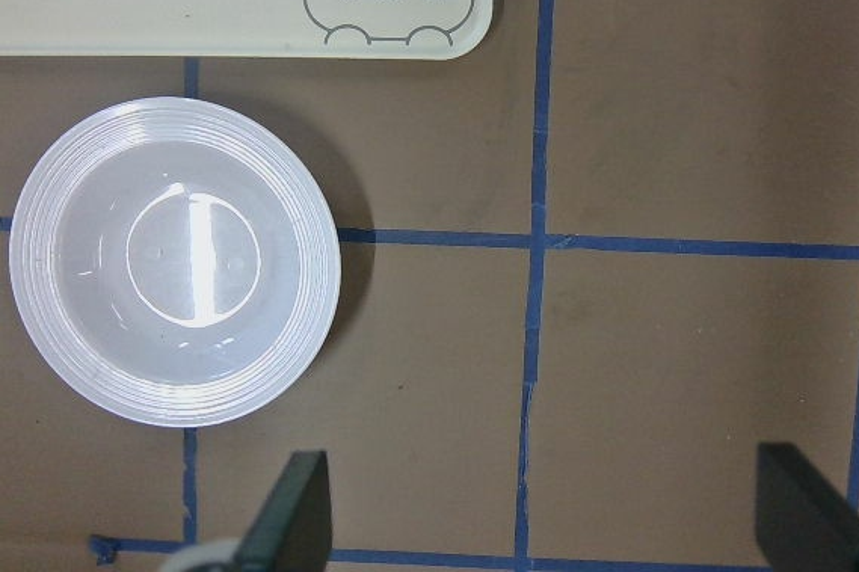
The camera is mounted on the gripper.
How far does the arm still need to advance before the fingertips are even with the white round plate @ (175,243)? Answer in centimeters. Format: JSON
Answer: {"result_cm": 33.2}
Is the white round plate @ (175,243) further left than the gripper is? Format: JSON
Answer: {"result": true}
